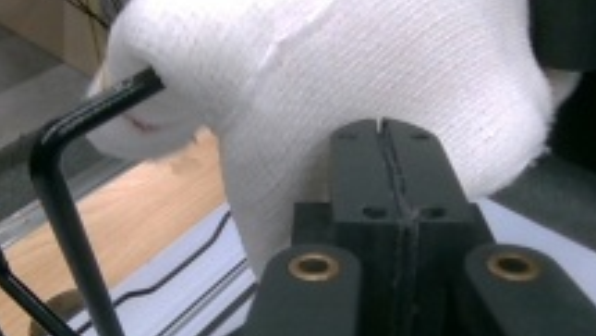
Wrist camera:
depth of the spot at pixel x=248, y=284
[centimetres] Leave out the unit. 38.6
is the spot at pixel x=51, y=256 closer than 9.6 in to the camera no
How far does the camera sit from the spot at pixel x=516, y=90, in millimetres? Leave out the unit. 137
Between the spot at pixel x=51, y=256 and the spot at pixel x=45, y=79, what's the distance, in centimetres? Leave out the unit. 136.0
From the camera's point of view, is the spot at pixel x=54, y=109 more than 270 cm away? no
